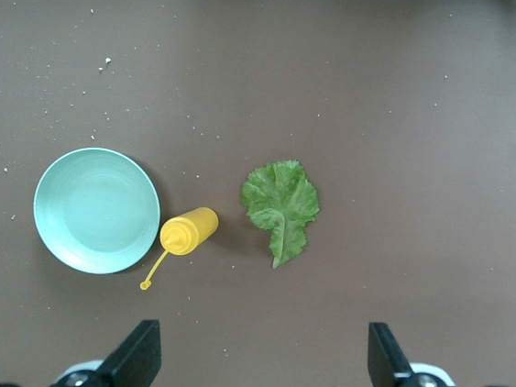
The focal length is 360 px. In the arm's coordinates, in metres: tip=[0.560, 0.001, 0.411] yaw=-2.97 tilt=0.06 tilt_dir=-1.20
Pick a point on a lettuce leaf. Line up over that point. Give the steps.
Lettuce leaf: pixel (279, 197)
Spot straight below the gripper: (284, 223)
Gap right in the picture: about -0.008 m
Gap up in the picture: about 0.042 m
Picture right, in the arm's axes = (cos(yaw), sin(yaw)) = (cos(-2.97), sin(-2.97)) = (-0.985, -0.171)
Picture up, in the arm's axes = (-sin(yaw), cos(yaw)) = (0.171, -0.985)
Move = gap right * picture right + gap up * picture up = -0.008 * (-0.985, -0.171) + 0.042 * (0.171, -0.985) = (0.015, -0.040) m
New position = tip + move = (0.560, 0.001) + (0.015, -0.040) = (0.575, -0.039) m
Length of the move = sqrt(0.015^2 + (-0.040)^2) = 0.043 m
Lined up before the move (within 0.02 m)? 0.043 >= 0.02, so no
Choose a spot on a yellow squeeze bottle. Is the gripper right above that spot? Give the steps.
Yellow squeeze bottle: pixel (185, 231)
Spot straight below the gripper: (284, 223)
Gap right in the picture: about -0.117 m
Gap up in the picture: about 0.009 m (measured in the arm's xy plane; from this camera angle, the point appears below the landing spot)
Picture right, in the arm's axes = (cos(yaw), sin(yaw)) = (cos(-2.97), sin(-2.97)) = (-0.985, -0.171)
Picture up, in the arm's axes = (-sin(yaw), cos(yaw)) = (0.171, -0.985)
Move = gap right * picture right + gap up * picture up = -0.117 * (-0.985, -0.171) + 0.009 * (0.171, -0.985) = (0.117, 0.011) m
New position = tip + move = (0.560, 0.001) + (0.117, 0.011) = (0.677, 0.012) m
Length of the move = sqrt(0.117^2 + 0.011^2) = 0.118 m
Lined up (within 0.02 m)? 0.118 >= 0.02, so no
